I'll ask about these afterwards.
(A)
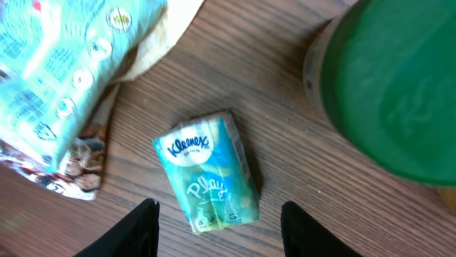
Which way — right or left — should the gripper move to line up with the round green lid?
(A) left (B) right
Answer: B
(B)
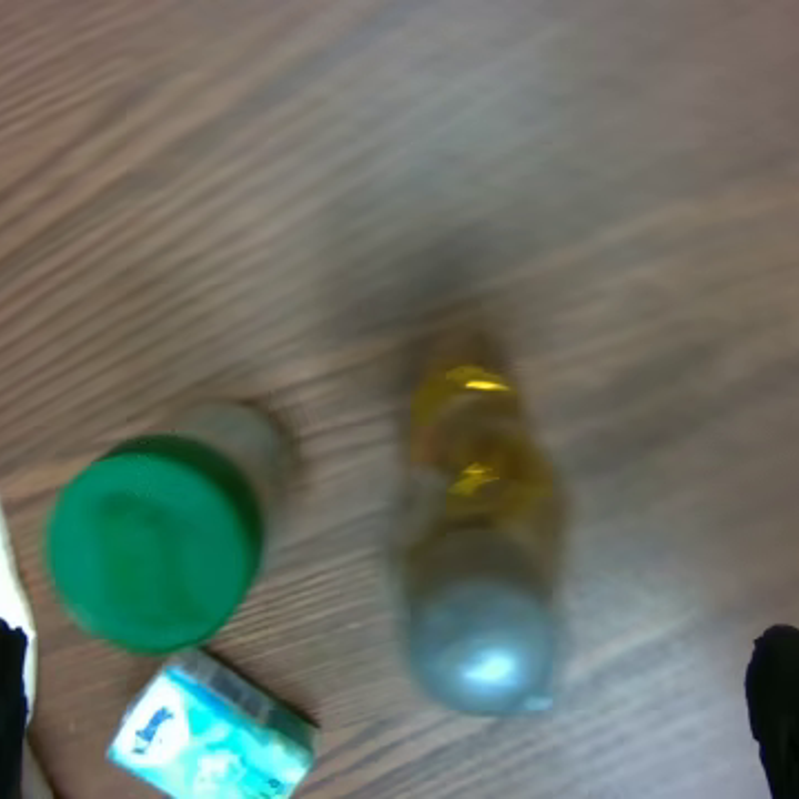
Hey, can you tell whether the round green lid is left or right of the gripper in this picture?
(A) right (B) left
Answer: B
